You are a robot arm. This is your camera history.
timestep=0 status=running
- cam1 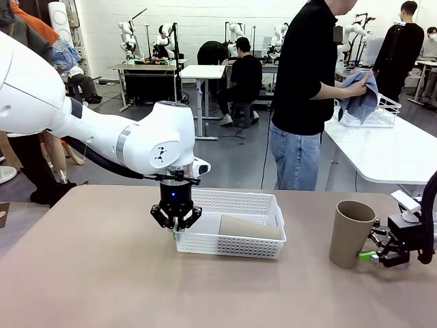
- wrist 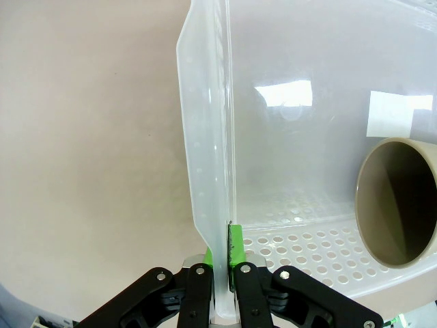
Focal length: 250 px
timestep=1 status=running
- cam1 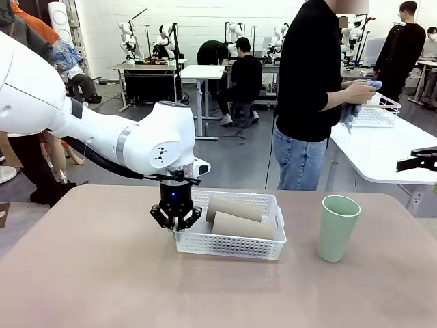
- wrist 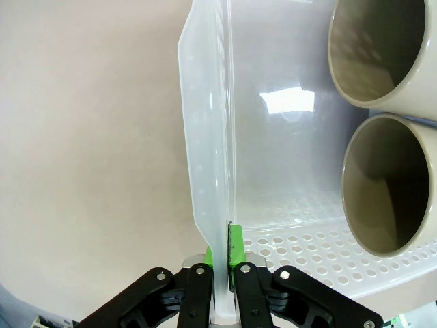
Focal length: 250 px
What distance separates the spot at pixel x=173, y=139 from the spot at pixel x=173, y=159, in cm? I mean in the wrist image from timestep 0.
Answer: 1.6 cm
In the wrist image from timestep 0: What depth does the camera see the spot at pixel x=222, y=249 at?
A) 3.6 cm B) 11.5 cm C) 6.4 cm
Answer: B
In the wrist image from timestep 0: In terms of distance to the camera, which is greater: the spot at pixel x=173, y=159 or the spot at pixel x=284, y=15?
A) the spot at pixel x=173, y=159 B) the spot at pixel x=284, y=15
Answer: A
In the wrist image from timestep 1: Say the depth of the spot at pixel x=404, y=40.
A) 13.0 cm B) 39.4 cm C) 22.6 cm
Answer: A
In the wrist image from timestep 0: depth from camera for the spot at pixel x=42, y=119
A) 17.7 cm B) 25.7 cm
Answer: A
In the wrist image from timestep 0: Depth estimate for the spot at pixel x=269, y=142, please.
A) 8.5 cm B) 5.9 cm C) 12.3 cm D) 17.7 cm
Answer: D
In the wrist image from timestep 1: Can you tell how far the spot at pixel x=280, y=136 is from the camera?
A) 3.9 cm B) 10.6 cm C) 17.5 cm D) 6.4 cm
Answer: C
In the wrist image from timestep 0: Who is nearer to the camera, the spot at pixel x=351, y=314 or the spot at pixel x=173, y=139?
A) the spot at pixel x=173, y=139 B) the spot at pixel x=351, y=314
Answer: B
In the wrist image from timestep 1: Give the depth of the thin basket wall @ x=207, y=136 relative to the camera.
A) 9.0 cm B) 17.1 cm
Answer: A
